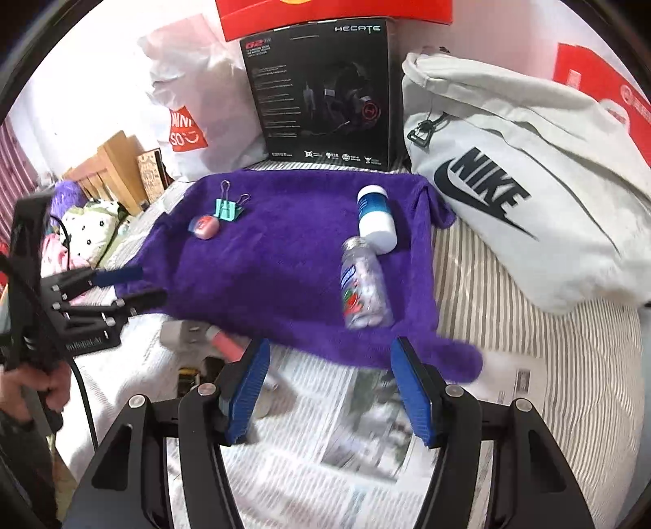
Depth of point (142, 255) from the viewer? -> 10.0 in
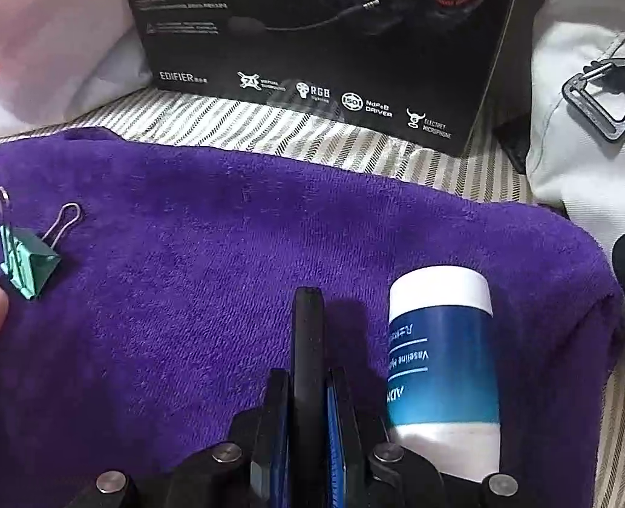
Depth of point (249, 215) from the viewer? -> 5.9 in
